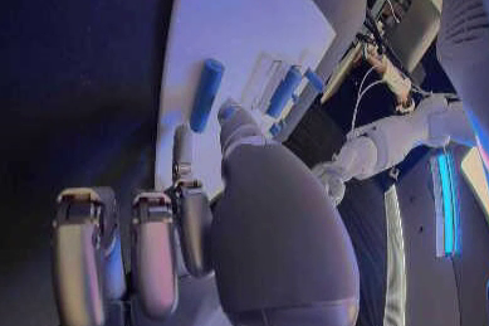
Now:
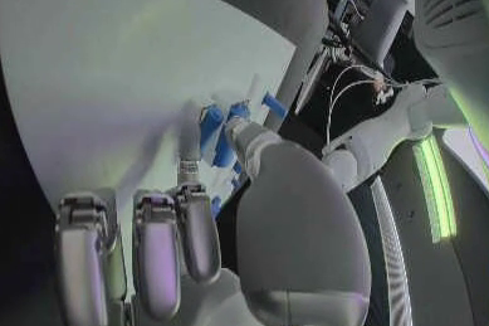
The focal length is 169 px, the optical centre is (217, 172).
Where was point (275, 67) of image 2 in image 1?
[318, 45]
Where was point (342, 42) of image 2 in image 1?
[376, 40]
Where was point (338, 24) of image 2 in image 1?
[374, 22]
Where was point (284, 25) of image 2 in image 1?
[331, 11]
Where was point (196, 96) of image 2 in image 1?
[267, 48]
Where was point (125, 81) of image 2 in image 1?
[235, 16]
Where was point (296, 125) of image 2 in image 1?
[318, 113]
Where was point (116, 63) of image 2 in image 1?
[235, 1]
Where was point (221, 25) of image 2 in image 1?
[293, 0]
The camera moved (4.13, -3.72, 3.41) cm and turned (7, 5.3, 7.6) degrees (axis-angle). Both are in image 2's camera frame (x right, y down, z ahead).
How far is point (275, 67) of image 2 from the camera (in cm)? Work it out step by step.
Same point in image 1: (318, 45)
Lens distortion: too large to triangulate
Depth ≈ 24.5 cm
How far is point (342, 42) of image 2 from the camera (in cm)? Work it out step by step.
Same point in image 1: (376, 40)
Lens distortion: too large to triangulate
Depth ≈ 59.2 cm
